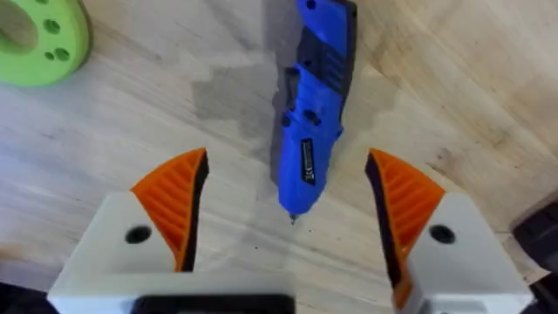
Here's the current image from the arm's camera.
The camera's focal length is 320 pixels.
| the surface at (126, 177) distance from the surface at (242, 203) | 12 cm. |
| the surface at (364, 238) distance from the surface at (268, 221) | 13 cm. |
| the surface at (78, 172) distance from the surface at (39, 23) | 15 cm. |
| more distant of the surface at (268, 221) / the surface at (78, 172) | The surface at (268, 221). |
